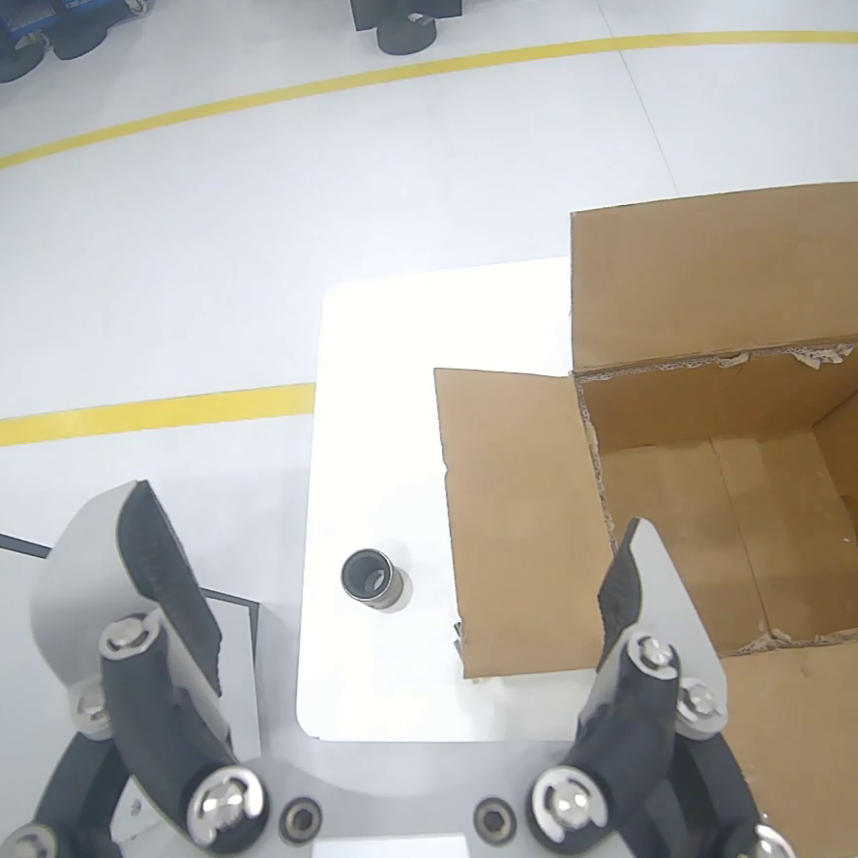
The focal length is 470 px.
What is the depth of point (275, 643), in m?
1.110
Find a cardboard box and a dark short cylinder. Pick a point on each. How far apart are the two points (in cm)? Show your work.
Cardboard box: at (848, 479), depth ≈ 45.9 cm
Dark short cylinder: at (370, 578), depth ≈ 44.4 cm
Difference across the image ≈ 50.5 cm
Depth difference = 45.9 − 44.4 = 1.5 cm
Total distance = √(difference across the image² + depth difference²) = √(50.5² + 1.5²) = 50.5 cm
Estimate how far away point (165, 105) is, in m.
1.922
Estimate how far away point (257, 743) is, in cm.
99.7
